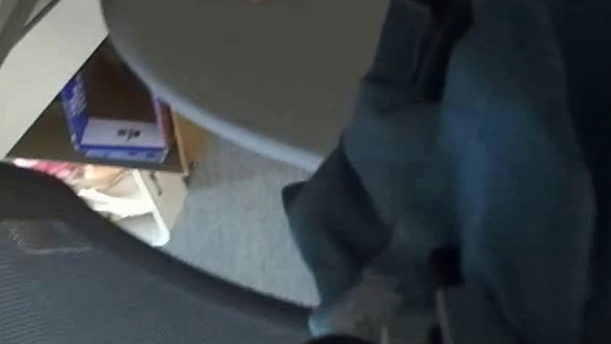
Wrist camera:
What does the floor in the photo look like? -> The floor is a plain grey surface that looks like carpet.
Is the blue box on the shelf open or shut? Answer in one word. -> Open
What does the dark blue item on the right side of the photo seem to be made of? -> It seems to be made of soft fabric.
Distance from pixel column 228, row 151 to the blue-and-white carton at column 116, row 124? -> approx. 0.35 m
